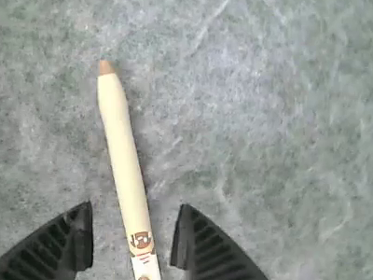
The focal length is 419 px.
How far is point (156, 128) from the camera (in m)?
0.171
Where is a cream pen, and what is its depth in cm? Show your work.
Location: (117, 132)
Edge pixels: (122, 220), (149, 214)
Size in the image = √((149 - 122)² + (220 - 214)²) = 28 px
Real size ≈ 1.1 cm
Distance from the camera = focal length × real size / size in the image = 419 × 1.1 / 28 = 16.5 cm
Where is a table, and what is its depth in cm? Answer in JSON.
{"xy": [290, 66], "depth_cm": 16.8}
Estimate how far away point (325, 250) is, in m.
0.180
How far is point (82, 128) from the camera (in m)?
0.170
